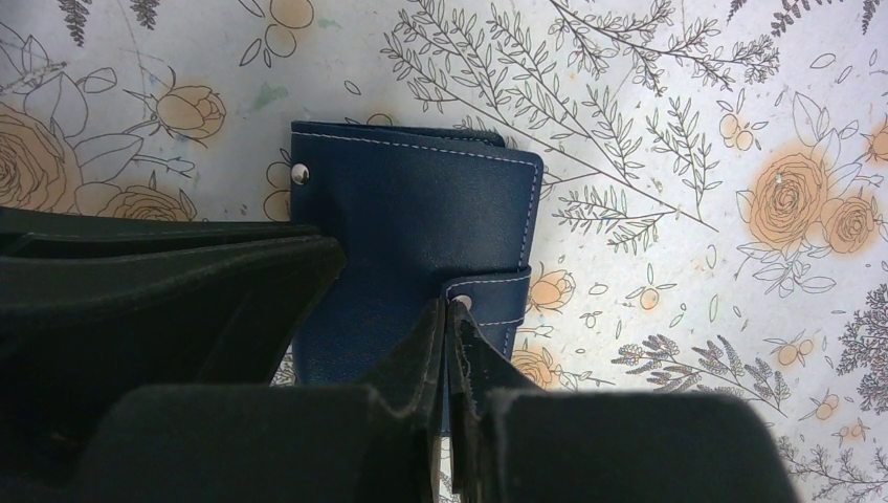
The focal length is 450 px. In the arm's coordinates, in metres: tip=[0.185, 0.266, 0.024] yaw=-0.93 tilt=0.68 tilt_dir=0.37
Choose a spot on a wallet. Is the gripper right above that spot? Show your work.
Wallet: pixel (420, 194)
Spot straight below the gripper: (434, 292)
Error right in the picture ≈ -0.006 m
Error up in the picture ≈ 0.038 m
Picture right, in the arm's axes = (cos(yaw), sin(yaw)) = (cos(-0.93), sin(-0.93)) = (0.598, -0.802)
Picture up, in the arm's axes = (-sin(yaw), cos(yaw)) = (0.802, 0.598)
Move = error right × picture right + error up × picture up = -0.006 × (0.598, -0.802) + 0.038 × (0.802, 0.598) = (0.027, 0.028) m
Target = tip + move = (0.185, 0.266) + (0.027, 0.028) = (0.212, 0.294) m
Length of the move = √(0.027² + 0.028²) = 0.039 m
Lined up (within 0.02 m)? 0.039 ≥ 0.02, so no
